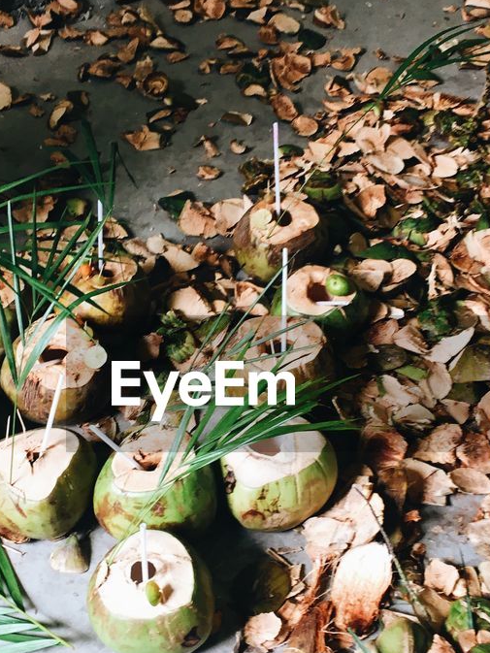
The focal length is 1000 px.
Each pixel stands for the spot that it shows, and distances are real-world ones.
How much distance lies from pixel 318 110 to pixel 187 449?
1.46 metres

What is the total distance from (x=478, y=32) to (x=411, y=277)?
1.21 m

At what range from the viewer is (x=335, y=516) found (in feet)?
5.84

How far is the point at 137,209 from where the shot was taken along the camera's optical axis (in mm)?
2516

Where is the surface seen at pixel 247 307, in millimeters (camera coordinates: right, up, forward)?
(6, 42, 2197)

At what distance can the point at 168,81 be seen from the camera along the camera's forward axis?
115 inches

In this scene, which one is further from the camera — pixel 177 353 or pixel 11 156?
pixel 11 156

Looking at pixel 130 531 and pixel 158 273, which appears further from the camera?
pixel 158 273

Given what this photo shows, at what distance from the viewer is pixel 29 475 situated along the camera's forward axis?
1.70 meters

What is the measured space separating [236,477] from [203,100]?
1.46m

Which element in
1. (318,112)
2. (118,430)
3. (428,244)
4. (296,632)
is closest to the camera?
(296,632)

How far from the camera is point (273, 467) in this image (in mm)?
1700

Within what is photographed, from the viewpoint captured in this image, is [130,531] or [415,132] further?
[415,132]

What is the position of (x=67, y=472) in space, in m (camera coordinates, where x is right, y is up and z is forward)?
(-0.31, -0.25, 1.71)

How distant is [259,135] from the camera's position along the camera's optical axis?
2.75m

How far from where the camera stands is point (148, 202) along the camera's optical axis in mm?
2540

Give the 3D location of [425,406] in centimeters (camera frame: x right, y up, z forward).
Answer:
(36, -16, 202)

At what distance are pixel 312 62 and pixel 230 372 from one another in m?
1.41

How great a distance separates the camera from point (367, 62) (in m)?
3.03

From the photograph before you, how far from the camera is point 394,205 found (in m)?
2.48

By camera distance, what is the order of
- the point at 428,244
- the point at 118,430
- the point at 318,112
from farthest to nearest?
the point at 318,112
the point at 428,244
the point at 118,430

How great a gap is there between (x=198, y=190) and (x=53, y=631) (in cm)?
128

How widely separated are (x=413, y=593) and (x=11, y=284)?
3.13 feet
